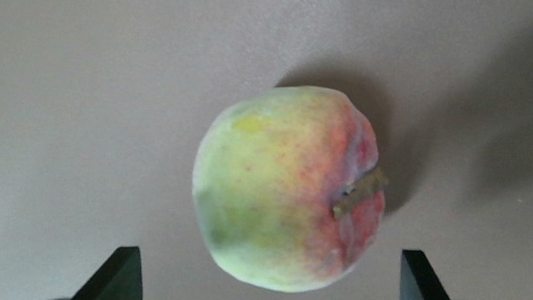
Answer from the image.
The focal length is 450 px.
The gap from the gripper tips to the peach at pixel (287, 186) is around 0.036 m.
